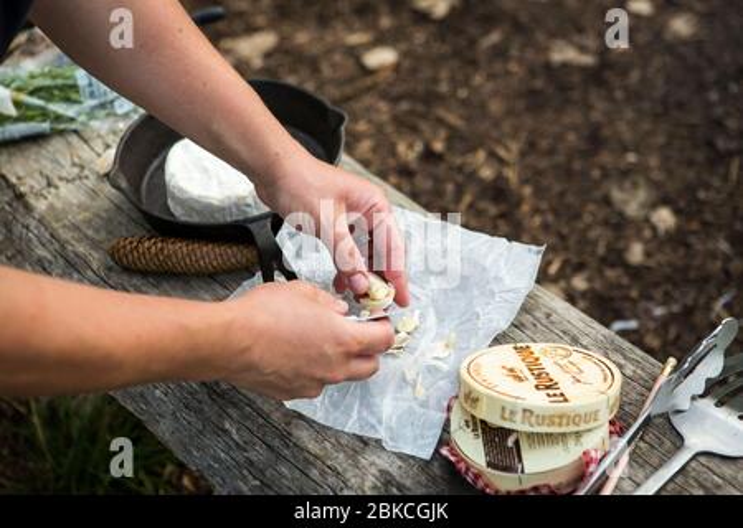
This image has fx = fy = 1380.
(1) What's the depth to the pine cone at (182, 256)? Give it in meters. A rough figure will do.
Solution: about 1.36 meters
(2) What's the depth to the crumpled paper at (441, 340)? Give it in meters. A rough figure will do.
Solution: about 1.31 meters
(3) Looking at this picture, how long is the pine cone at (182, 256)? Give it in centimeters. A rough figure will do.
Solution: about 15 centimeters
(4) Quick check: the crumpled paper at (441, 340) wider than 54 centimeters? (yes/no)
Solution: no
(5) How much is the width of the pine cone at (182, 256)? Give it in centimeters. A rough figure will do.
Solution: about 3 centimeters
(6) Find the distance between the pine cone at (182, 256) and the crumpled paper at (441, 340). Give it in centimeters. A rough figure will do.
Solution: about 27 centimeters
